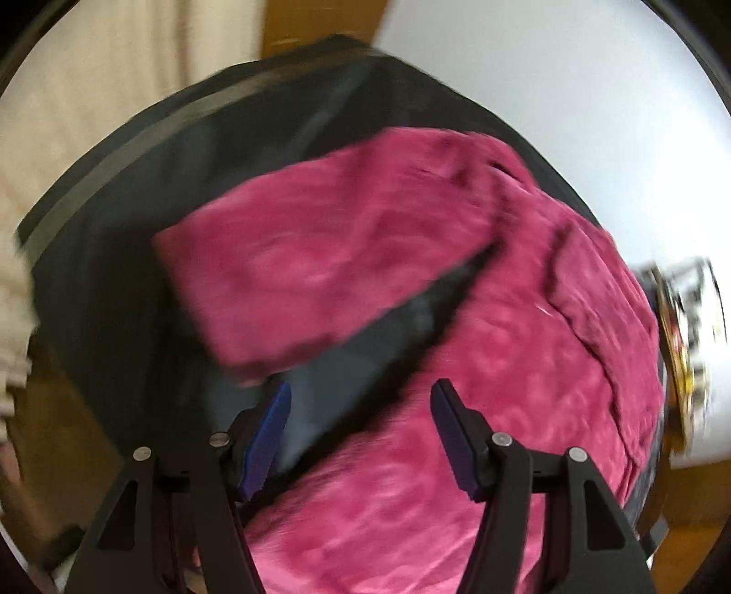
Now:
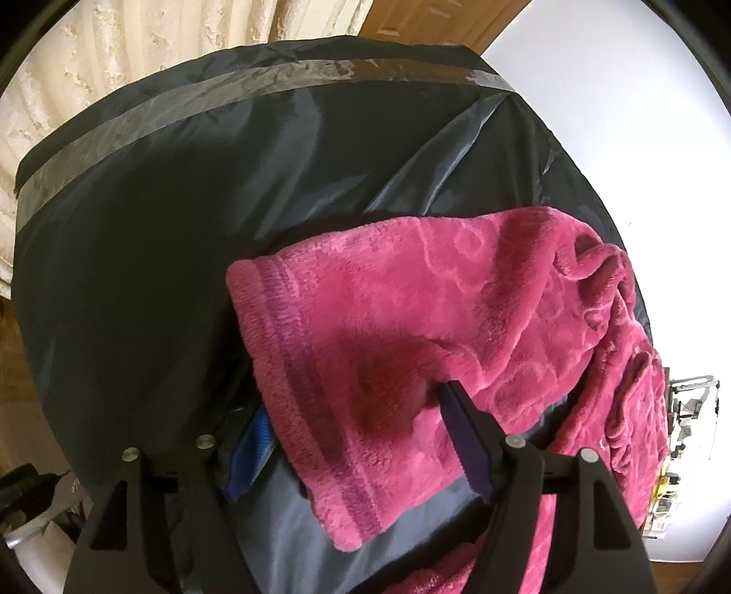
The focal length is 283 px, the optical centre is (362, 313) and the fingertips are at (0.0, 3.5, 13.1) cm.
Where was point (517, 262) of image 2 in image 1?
[359, 173]
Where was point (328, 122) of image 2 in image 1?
[220, 138]
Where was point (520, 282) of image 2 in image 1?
[364, 184]
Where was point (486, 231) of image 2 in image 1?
[333, 163]
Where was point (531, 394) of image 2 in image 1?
[408, 262]
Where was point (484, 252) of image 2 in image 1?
[331, 177]
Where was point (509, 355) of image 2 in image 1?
[367, 236]
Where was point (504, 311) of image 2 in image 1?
[352, 207]
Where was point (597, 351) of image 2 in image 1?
[495, 225]
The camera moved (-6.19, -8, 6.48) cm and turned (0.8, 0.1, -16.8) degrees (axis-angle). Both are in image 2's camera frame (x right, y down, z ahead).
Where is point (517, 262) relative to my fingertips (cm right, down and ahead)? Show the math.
Match in image 1: (359, 173)
Lens distortion: too large to triangulate
Depth ≈ 15.5 cm
Right of the camera ≈ 9.7 cm
Down from the camera ≈ -3.2 cm
From the fingertips = (right, down, depth) − fingertips = (9.7, -3.2, 15.5) − (0.0, 3.5, 13.1) = (9.7, -6.7, 2.4) cm
Is that point where the fingertips would close? no
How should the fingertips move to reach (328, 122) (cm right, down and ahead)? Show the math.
Match in image 1: (220, 138)
Lens distortion: too large to triangulate
Depth ≈ 15.4 cm
Right of the camera ≈ -2.2 cm
Down from the camera ≈ -12.5 cm
From the fingertips = (right, down, depth) − fingertips = (-2.2, -12.5, 15.4) − (0.0, 3.5, 13.1) = (-2.2, -16.0, 2.3) cm
Is that point where the fingertips would close? no
